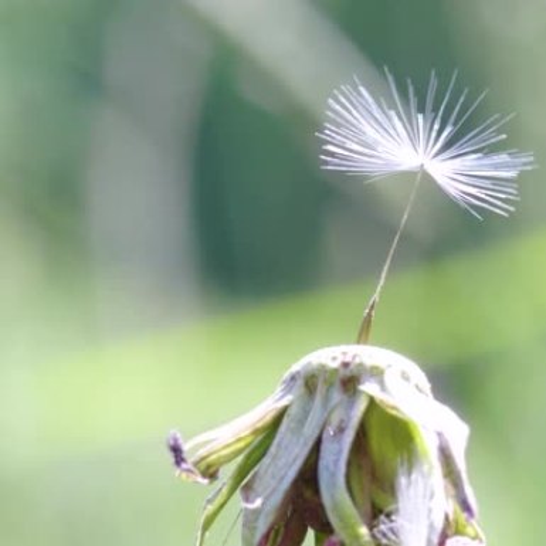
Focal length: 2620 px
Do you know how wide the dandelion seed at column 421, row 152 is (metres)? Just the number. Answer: 0.012
